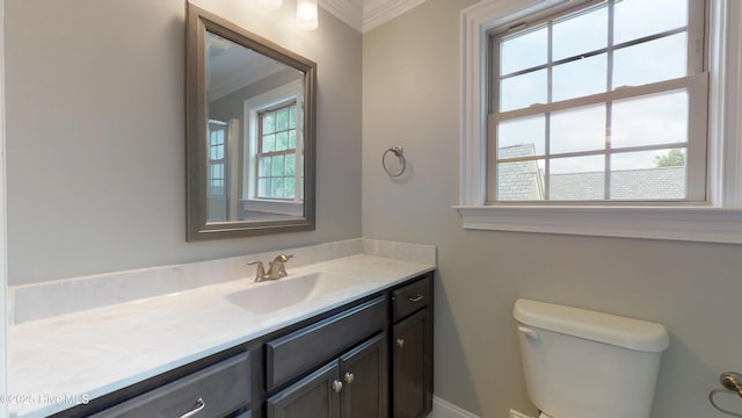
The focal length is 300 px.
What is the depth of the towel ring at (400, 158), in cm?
175.4
